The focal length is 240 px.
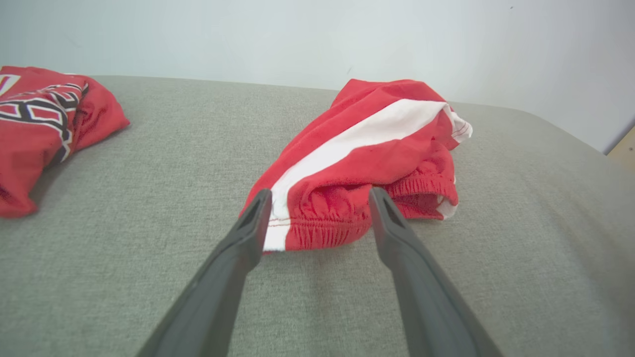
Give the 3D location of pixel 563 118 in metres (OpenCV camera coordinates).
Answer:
(0.866, -0.256, 0.823)

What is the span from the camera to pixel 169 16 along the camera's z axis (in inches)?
18.65

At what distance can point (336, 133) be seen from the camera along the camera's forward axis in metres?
0.191

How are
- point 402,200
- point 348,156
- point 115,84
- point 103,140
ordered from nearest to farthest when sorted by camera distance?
point 348,156, point 402,200, point 103,140, point 115,84

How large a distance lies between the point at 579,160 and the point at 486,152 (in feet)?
0.617

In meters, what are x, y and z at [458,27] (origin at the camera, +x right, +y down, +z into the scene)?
(0.345, -0.408, 0.586)

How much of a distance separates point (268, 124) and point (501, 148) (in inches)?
12.62

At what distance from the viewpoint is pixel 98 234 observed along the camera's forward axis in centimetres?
16.1

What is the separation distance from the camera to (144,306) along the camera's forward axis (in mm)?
138

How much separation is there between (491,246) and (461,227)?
2.9 cm

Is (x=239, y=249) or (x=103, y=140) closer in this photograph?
(x=239, y=249)

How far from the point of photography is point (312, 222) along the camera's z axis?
5.35 inches

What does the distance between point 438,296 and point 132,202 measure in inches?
8.38

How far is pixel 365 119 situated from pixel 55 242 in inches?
9.59

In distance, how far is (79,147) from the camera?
0.209 meters

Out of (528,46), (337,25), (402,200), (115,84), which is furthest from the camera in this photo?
(528,46)

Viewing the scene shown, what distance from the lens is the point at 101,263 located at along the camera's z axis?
0.489 ft

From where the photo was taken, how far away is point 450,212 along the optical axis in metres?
0.199

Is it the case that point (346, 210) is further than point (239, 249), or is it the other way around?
point (346, 210)

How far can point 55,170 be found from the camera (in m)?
0.192

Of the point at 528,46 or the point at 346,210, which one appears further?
the point at 528,46

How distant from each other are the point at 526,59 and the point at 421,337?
0.927 meters

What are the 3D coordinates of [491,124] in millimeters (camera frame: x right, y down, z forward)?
(289, -111, 402)
